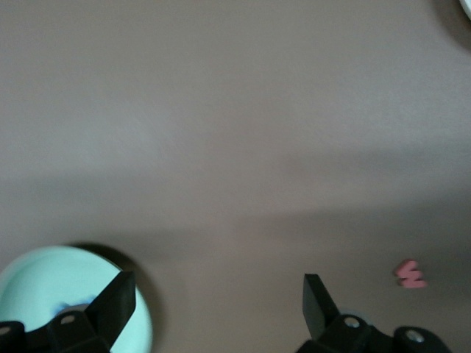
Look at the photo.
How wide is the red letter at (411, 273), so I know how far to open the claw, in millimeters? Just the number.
28
